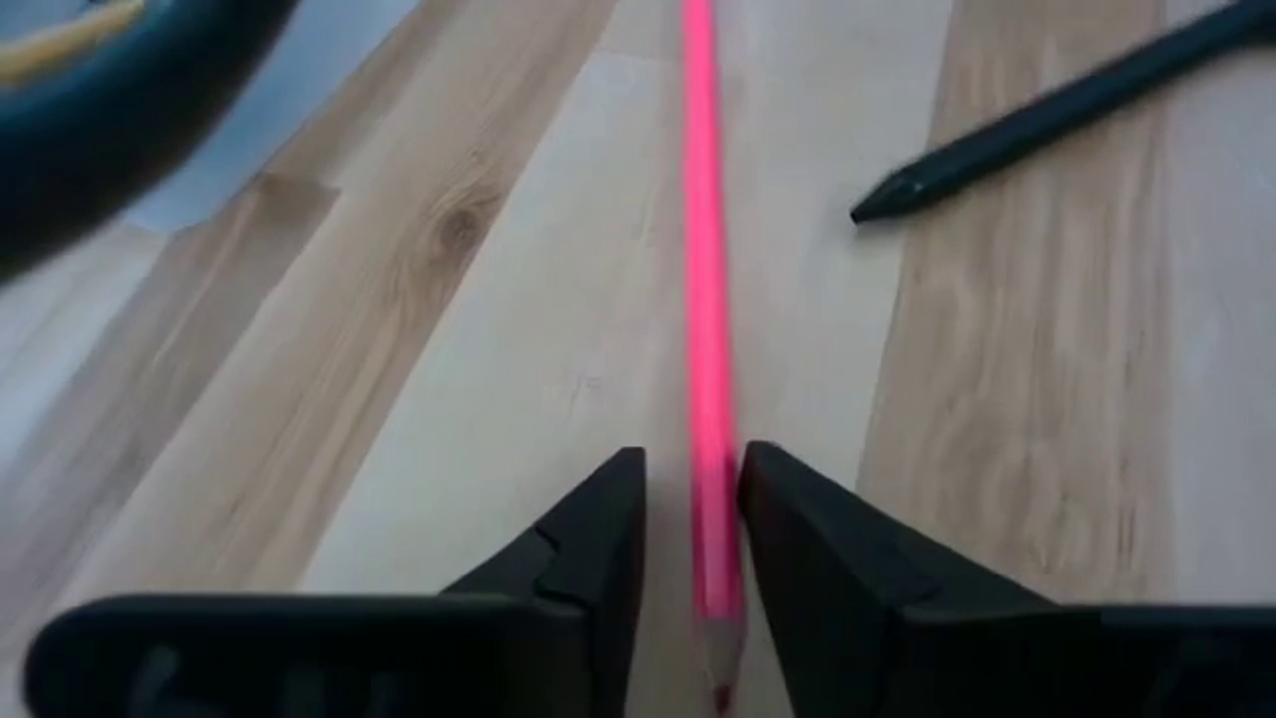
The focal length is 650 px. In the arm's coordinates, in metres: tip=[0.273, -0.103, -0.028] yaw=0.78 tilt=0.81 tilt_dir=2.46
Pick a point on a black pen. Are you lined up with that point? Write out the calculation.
Black pen: pixel (989, 150)
Going straight down, the gripper lands at: (701, 477)
Gap right in the image ≈ 0.053 m
Gap up in the image ≈ 0.052 m
Image right, in the arm's axes = (cos(yaw), sin(yaw)) = (cos(0.78), sin(0.78)) = (0.711, 0.703)
Image up, in the arm's axes = (-sin(yaw), cos(yaw)) = (-0.703, 0.711)
Move = gap right × image right + gap up × image up = 0.053 × (0.711, 0.703) + 0.052 × (-0.703, 0.711) = (0.001, 0.074) m
Goal = tip + move = (0.273, -0.103) + (0.001, 0.074) = (0.274, -0.029) m
Length of the move = √(0.001² + 0.074²) = 0.074 m
Lined up (within 0.02 m)? 0.074 ≥ 0.02, so no
